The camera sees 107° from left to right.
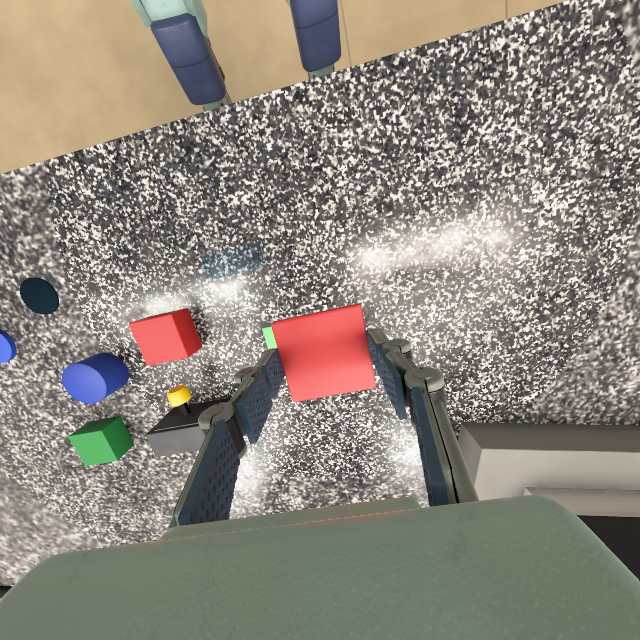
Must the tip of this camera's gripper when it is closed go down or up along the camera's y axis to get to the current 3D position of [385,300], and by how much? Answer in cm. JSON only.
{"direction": "up", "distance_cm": 6.6}

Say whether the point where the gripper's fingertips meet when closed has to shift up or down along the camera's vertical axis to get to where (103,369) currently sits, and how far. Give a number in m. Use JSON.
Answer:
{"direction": "down", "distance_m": 0.059}

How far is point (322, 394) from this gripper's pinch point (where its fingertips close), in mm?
39

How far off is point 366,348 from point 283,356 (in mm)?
65

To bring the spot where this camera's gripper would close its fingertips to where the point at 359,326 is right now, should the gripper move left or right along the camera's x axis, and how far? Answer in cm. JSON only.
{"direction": "right", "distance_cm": 2.7}

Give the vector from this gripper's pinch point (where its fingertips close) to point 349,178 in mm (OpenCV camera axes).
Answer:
(44, -253, 204)

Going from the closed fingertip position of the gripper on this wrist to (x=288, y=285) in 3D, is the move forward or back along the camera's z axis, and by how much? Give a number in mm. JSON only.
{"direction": "forward", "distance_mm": 252}

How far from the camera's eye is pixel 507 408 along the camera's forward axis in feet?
1.53

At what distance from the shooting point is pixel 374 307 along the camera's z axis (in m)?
0.42

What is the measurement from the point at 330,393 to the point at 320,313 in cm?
6.7

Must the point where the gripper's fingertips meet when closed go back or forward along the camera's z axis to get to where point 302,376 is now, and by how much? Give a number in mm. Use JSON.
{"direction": "forward", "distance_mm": 22}

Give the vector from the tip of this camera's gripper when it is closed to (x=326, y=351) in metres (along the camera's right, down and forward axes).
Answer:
(0.002, -0.007, 0.015)

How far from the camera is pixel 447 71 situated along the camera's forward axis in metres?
0.33

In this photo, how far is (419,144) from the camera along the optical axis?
0.36m

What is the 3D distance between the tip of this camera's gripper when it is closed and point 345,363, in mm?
25

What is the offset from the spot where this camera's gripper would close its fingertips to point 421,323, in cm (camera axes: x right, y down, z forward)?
(18.1, -2.5, 26.0)

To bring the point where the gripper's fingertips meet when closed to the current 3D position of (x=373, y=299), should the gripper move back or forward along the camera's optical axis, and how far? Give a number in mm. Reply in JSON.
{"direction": "forward", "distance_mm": 253}

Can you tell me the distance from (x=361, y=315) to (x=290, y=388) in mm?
82

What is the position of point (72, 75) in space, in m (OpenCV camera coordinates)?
(-1.051, -1.038, 1.005)

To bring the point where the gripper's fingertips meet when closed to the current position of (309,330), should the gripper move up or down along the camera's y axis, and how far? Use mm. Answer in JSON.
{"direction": "up", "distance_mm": 23}
